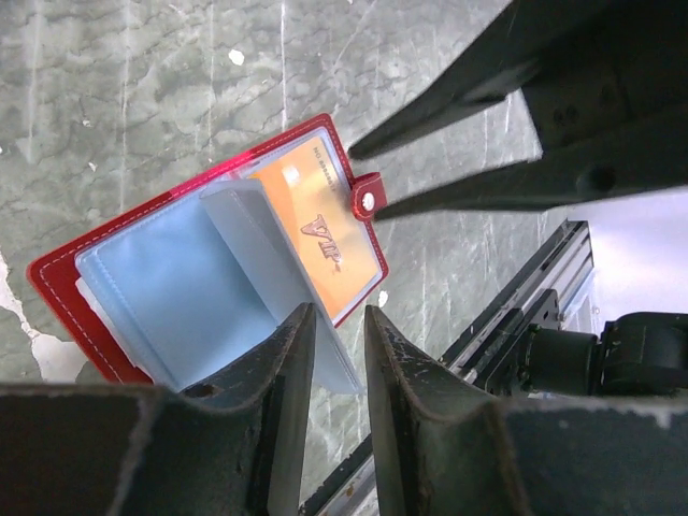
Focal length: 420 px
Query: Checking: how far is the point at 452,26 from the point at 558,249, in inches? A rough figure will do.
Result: It's about 13 inches.
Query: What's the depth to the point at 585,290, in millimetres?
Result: Roughly 597 millimetres from the viewpoint.
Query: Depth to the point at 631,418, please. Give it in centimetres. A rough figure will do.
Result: The point at 631,418 sits about 4 centimetres away.
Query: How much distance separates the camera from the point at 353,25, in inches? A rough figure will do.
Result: The point at 353,25 sits about 10 inches away.
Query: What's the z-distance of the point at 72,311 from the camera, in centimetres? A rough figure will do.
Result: The point at 72,311 sits about 14 centimetres away.
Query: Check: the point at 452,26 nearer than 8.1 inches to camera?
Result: no
